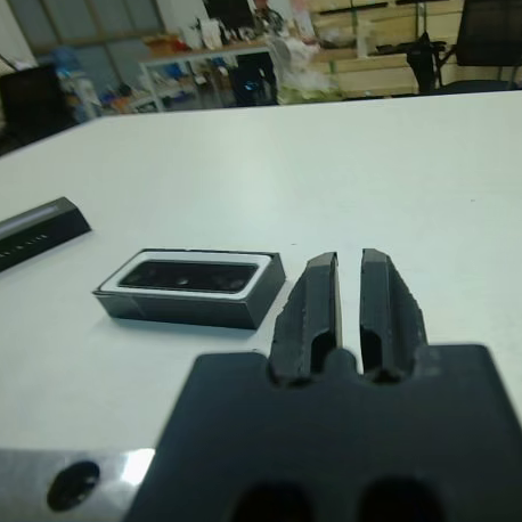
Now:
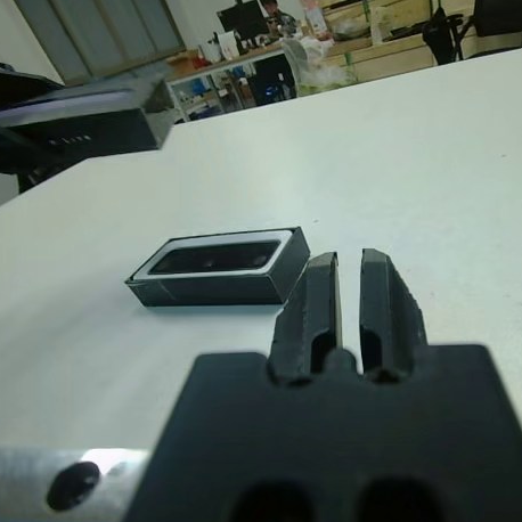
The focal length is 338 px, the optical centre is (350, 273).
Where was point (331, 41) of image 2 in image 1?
[317, 47]
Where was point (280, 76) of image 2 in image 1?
[262, 72]
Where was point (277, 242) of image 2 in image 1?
[255, 266]
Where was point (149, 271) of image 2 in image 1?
[119, 283]
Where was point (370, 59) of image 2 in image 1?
[355, 71]
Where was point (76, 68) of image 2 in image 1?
[45, 35]
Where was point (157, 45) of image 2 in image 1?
[136, 23]
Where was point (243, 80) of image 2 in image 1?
[223, 70]
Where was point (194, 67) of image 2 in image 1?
[172, 51]
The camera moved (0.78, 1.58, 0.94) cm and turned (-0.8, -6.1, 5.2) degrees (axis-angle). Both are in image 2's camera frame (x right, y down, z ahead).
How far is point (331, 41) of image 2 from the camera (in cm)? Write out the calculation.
Same point in image 1: (317, 47)
Lens distortion: small
Corrected for the turn = (317, 47) rotated by (0.8, 6.1, -5.2) degrees = (332, 44)
Disparity in y = 44 − 41 = 3 px, too small to triangulate
Estimated depth ≈ 246.4 cm
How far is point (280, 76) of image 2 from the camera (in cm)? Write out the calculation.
Same point in image 1: (262, 72)
Lens distortion: small
Corrected for the turn = (262, 72) rotated by (0.8, 6.1, -5.2) degrees = (281, 78)
Disparity in y = 78 − 76 = 2 px, too small to triangulate
Estimated depth ≈ 335.1 cm
